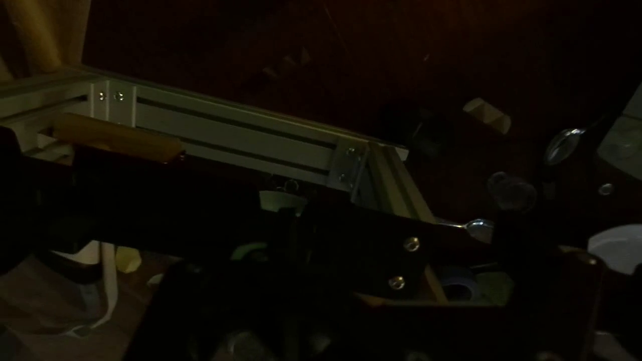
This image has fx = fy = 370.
Q1. Distance of pixel column 372, row 271 from the lens?
A1. 12.3 inches

Q2. Could you estimate how far pixel column 474, row 170 is from the camera?
A2. 22.4 inches

Q3. Can you tell how far pixel column 614, row 123 is from the camera?
A3. 20.0 inches

Q4. How far apart, point to point, are pixel column 372, row 271 and pixel column 567, row 170?
A4. 16.7 inches

Q5. What's the camera's distance to pixel column 567, row 170?
A5. 22.1 inches

Q6. Range to pixel column 522, row 84?
A6. 20.4 inches

